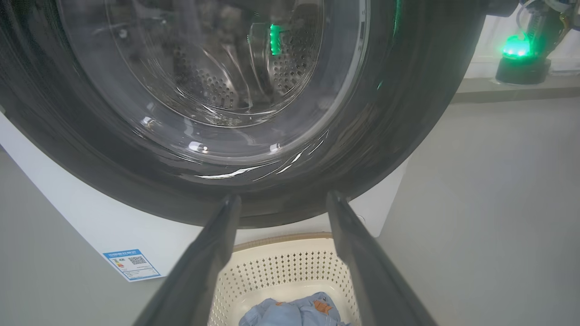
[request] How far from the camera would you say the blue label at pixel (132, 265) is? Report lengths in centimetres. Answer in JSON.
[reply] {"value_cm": 41.1}
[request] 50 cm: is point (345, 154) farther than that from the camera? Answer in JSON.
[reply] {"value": false}
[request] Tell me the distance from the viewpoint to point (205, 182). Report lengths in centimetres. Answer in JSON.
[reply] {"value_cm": 30.2}
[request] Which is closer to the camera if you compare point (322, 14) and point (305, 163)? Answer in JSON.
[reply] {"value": "point (322, 14)"}
